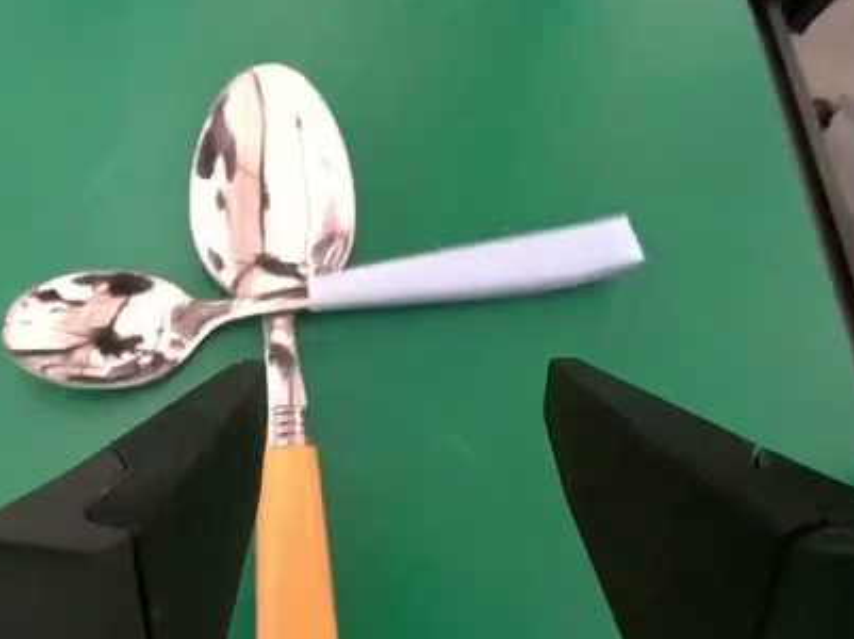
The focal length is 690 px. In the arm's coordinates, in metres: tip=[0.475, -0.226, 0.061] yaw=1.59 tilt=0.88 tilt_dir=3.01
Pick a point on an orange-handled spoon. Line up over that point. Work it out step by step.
Orange-handled spoon: at (271, 188)
Going straight down, the gripper lands at: (349, 478)
Gap right in the image ~ -0.023 m
Gap up in the image ~ 0.064 m
Image right, in the arm's axes = (cos(yaw), sin(yaw)) = (cos(1.59), sin(1.59)) = (-0.019, 1.000)
Image up, in the arm's axes = (-sin(yaw), cos(yaw)) = (-1.000, -0.019)
Move = gap right * image right + gap up * image up = -0.023 * (-0.019, 1.000) + 0.064 * (-1.000, -0.019) = (-0.064, -0.024) m
Target = tip + move = (0.475, -0.226) + (-0.064, -0.024) = (0.411, -0.250) m
Distance to move = sqrt((-0.064)**2 + (-0.024)**2) = 0.068 m
Lined up before the move (within 0.02 m)? 0.068 >= 0.02, so no
